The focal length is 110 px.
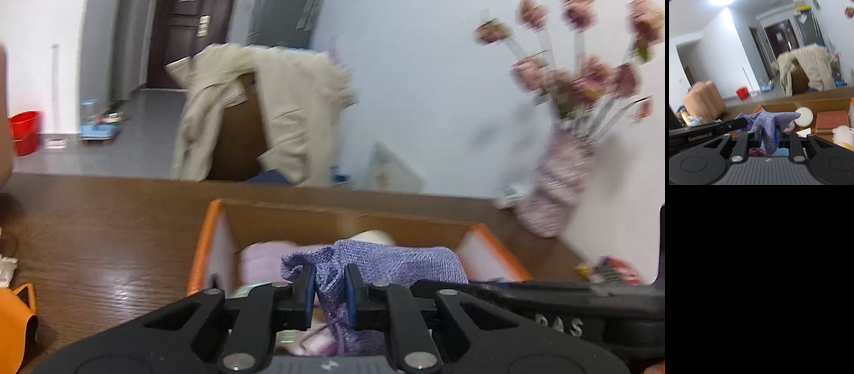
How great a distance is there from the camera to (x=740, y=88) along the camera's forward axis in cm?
310.0

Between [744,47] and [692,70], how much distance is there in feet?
8.529

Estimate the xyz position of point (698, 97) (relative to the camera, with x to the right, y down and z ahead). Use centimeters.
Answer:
(-36.1, 2.0, 53.2)

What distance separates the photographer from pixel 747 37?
9.301ft

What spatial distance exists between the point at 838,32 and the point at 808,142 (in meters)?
1.628

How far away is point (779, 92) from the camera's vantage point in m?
2.550

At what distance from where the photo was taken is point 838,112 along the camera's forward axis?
0.250m

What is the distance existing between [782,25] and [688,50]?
12.968 ft

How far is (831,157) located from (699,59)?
163.17 inches

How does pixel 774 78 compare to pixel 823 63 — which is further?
pixel 774 78

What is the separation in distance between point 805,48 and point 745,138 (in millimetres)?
1005

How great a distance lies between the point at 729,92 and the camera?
3406mm

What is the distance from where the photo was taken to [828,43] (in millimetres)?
1741

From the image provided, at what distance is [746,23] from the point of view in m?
2.908

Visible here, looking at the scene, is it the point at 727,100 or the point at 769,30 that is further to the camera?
the point at 769,30

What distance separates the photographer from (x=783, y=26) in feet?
12.392

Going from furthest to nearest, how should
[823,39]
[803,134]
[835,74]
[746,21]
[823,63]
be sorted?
[746,21]
[823,39]
[835,74]
[823,63]
[803,134]

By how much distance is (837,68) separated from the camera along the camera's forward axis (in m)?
1.474

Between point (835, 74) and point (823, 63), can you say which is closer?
point (823, 63)

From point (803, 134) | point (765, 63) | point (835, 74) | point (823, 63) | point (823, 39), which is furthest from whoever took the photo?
point (765, 63)

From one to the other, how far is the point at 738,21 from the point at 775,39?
2.100 meters

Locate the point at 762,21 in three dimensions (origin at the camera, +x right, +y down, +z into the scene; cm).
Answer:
(0.6, -312.9, 390.2)

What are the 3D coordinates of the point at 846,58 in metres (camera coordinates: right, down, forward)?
(1.102, -0.490, 1.001)
